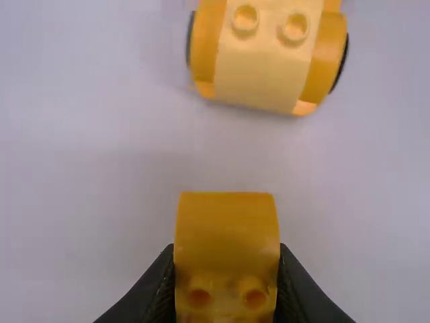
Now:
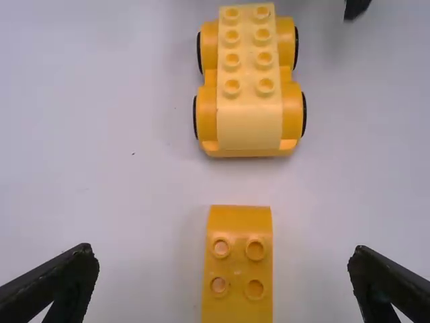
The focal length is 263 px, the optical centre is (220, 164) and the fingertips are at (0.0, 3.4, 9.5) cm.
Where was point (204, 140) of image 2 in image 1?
[197, 80]
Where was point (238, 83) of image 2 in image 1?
[256, 14]
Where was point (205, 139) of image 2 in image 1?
[199, 79]
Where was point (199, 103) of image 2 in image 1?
[197, 28]
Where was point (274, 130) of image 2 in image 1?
[291, 91]
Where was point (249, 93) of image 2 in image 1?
[268, 33]
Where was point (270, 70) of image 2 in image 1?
[308, 0]
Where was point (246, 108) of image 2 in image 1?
[259, 55]
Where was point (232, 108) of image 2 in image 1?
[239, 51]
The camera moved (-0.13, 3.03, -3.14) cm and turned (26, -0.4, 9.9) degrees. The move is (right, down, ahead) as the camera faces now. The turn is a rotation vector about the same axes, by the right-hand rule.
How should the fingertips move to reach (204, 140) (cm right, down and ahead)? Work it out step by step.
Match in image 1: (197, 80)
Lens distortion: small
With the camera's turn undone = (197, 80) rotated by (-26, 0.4, -9.9) degrees = (196, 207)
Shift in y = 207 - 140 = 67 px
Pixels from centre = 207 - 164 = 43 px
Depth = (focal length * move down - pixels from centre * move ahead) / shift = (263 * 3.03 - 43 * (-3.14)) / 67 = (796.89 - (-135.02)) / 67 = 931.91 / 67 = 13.9 cm
Right of the camera = (x - centre x) * depth / focal length = (204 - 220) * 13.9 / 263 = -0.8 cm
Down from the camera = (y - centre y) * depth / focal length = (140 - 164) * 13.9 / 263 = -1.3 cm
Offset = (right, down, depth) - fingertips = (-0.8, -1.3, 13.9) - (0.0, 3.4, 9.5) = (-0.8, -4.7, 4.4) cm
Would closing now pinch that exact spot? no
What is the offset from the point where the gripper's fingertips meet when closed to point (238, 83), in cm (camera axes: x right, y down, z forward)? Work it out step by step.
Match in image 1: (256, 14)
Lens distortion: small
With the camera's turn undone = (256, 14) rotated by (-26, 0.4, -9.9) degrees = (240, 143)
Shift in y = 143 - 83 = 60 px
Pixels from centre = 143 - 164 = -21 px
Depth = (focal length * move down - pixels from centre * move ahead) / shift = (263 * 3.03 - (-21) * (-3.14)) / 60 = (796.89 - 65.94) / 60 = 730.95 / 60 = 12.2 cm
Right of the camera = (x - centre x) * depth / focal length = (238 - 220) * 12.2 / 263 = 0.8 cm
Down from the camera = (y - centre y) * depth / focal length = (83 - 164) * 12.2 / 263 = -3.8 cm
Offset = (right, down, depth) - fingertips = (0.8, -3.8, 12.2) - (0.0, 3.4, 9.5) = (0.8, -7.2, 2.7) cm
Would closing now pinch that exact spot? no
